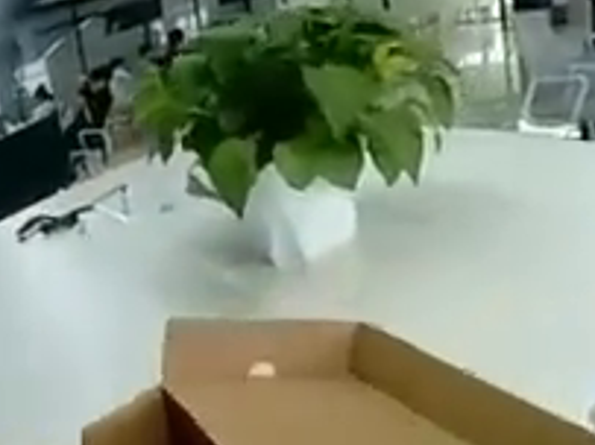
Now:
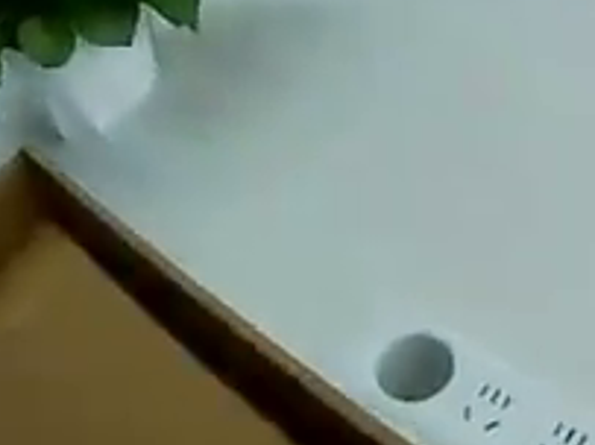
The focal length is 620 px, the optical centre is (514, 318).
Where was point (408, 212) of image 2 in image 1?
[590, 321]
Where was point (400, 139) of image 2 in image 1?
[574, 277]
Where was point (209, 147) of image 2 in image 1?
[410, 277]
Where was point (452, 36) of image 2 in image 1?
out of view
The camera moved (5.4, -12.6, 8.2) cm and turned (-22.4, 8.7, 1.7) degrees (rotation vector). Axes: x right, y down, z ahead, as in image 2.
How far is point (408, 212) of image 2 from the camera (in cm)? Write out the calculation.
Same point in image 1: (590, 321)
Lens distortion: small
Without the rotation = (590, 321) rotated by (22.4, -8.7, -1.7) degrees = (493, 65)
Shift in y = 65 - 212 = -147 px
Pixels from centre = 65 - 318 = -253 px
Depth = (focal length × move down - pixels from centre × move ahead) / shift = (620 × (-12.6) - (-253) × 8.2) / (-147) = (-7812 - (-2074.6)) / (-147) = -5737.4 / (-147) = 39.0 cm
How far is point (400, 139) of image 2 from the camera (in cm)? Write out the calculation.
Same point in image 1: (574, 277)
Lens distortion: too large to triangulate
Depth ≈ 44.8 cm
